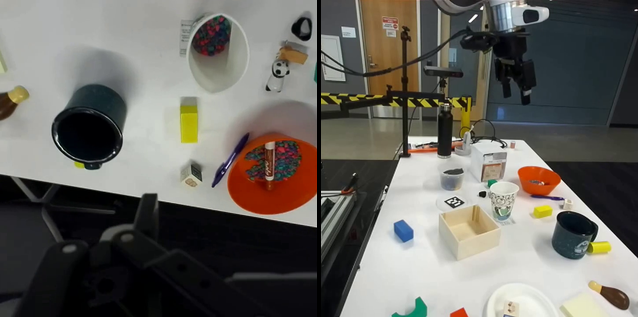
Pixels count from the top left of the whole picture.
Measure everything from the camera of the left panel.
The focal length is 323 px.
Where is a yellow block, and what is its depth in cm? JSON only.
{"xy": [188, 125], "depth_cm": 54.6}
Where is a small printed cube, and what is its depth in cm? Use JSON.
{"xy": [192, 175], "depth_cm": 60.8}
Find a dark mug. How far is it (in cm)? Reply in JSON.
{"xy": [106, 102], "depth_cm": 48.5}
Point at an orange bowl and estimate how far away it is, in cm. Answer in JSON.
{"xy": [281, 200], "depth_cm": 63.4}
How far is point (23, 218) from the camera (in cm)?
104.5
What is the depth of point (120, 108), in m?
0.51
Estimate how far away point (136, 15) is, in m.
0.47
